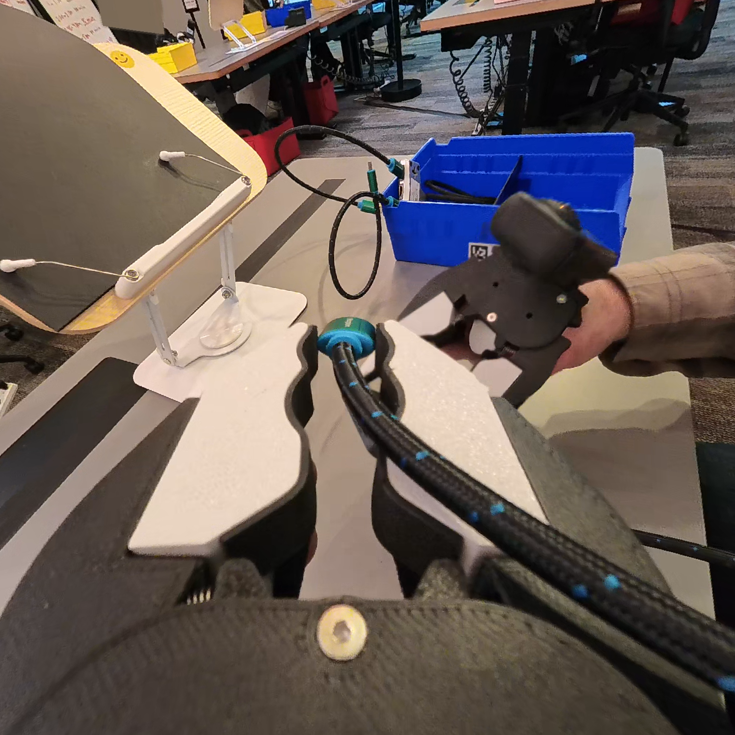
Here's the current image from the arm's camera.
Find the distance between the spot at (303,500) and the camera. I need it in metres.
0.073
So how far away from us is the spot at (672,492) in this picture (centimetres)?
33.2
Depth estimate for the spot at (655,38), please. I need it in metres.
1.878
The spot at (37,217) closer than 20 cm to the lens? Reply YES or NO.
NO
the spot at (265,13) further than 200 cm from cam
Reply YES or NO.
YES
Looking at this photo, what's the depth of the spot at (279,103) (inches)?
131.8
